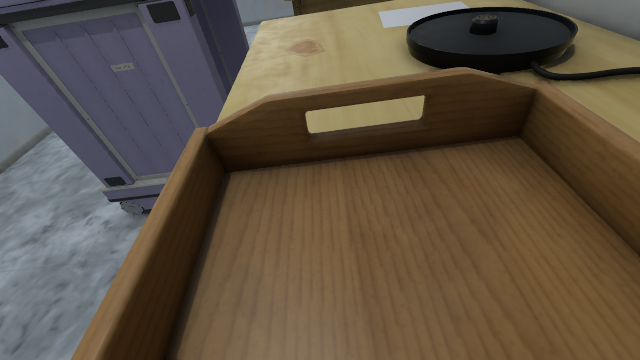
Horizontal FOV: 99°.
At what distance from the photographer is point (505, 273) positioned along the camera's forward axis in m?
0.127

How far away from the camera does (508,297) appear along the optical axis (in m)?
0.120

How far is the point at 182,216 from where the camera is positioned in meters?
0.147

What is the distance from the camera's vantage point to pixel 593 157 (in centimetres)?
14.1

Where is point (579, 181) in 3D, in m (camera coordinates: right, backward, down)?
(0.144, -0.151, 0.001)

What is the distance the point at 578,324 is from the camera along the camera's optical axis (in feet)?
0.358

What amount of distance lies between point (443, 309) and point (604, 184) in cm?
10.6

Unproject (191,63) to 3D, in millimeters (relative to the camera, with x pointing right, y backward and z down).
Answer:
(-383, -813, -347)

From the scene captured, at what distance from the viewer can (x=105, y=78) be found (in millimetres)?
856

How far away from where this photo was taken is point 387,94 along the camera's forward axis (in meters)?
0.171

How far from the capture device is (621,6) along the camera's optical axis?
0.314m

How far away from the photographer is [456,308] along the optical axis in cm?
11.9

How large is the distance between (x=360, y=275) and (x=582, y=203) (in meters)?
0.129

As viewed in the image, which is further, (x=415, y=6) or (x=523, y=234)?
(x=415, y=6)

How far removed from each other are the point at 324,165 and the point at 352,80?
0.162 meters

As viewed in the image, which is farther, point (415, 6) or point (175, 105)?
point (175, 105)

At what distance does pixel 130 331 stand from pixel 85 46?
102.0cm

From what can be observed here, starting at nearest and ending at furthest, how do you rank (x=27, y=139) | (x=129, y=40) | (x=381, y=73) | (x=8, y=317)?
(x=381, y=73) < (x=129, y=40) < (x=8, y=317) < (x=27, y=139)

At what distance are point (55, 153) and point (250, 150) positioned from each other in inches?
93.54

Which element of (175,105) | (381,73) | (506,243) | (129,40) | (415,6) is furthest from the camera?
(175,105)

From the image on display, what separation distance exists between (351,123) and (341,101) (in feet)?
0.268

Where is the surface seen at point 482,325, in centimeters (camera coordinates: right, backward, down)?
(6.7, -11.3, 6.0)

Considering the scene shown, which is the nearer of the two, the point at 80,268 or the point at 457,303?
the point at 457,303
